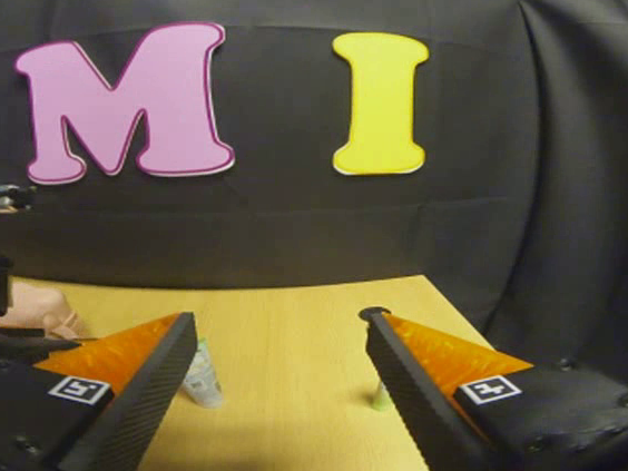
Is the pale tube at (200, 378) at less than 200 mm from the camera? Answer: No.
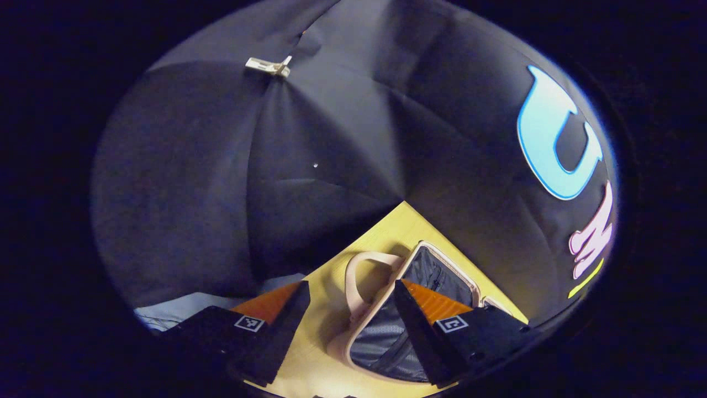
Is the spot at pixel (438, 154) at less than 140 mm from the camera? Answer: No.
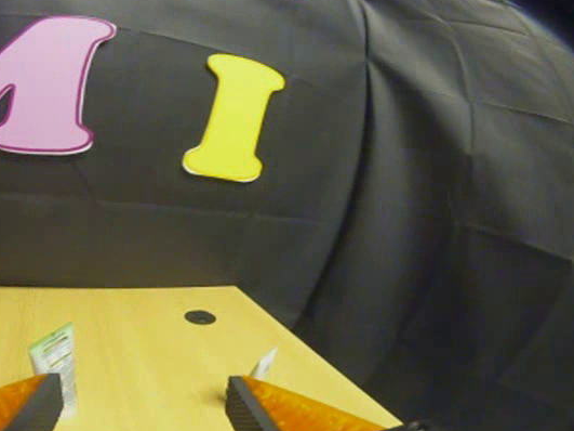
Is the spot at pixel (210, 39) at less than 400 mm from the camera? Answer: No.
